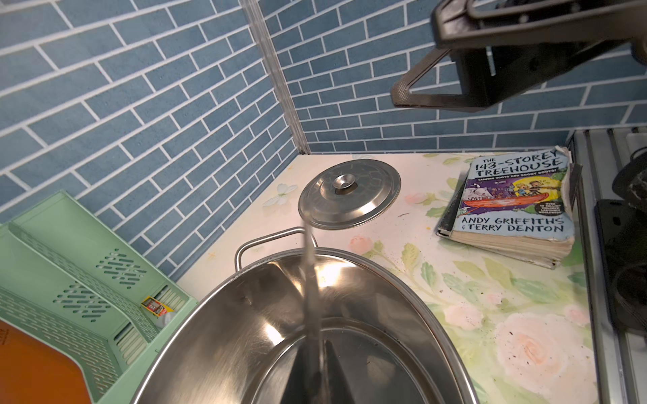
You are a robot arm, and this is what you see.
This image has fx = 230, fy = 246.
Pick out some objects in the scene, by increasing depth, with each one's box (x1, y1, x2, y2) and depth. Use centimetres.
1. orange object: [463, 193, 549, 208]; 34.3 cm
2. green plastic basket: [0, 192, 197, 404]; 43.1 cm
3. metal pot lid: [298, 159, 401, 230]; 53.6 cm

